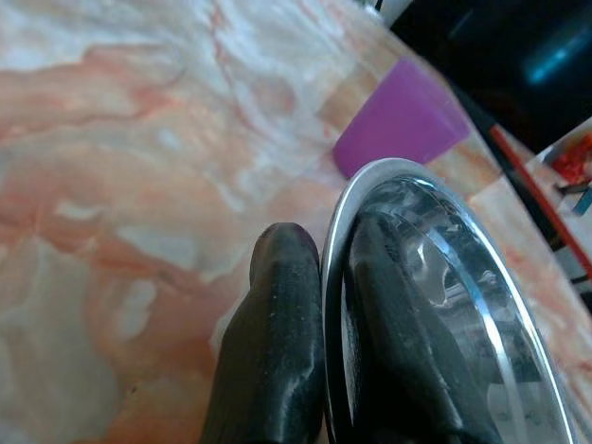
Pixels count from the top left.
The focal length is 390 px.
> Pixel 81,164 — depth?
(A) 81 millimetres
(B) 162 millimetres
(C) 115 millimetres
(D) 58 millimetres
(B) 162 millimetres
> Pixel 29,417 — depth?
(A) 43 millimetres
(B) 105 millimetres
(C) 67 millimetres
(B) 105 millimetres
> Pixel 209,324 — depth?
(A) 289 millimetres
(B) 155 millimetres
(B) 155 millimetres
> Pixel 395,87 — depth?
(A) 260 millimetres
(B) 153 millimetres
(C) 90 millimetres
(A) 260 millimetres
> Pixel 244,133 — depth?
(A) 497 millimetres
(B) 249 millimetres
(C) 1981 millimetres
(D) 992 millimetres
(B) 249 millimetres
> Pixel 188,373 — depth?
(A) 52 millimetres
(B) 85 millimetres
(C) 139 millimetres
(C) 139 millimetres
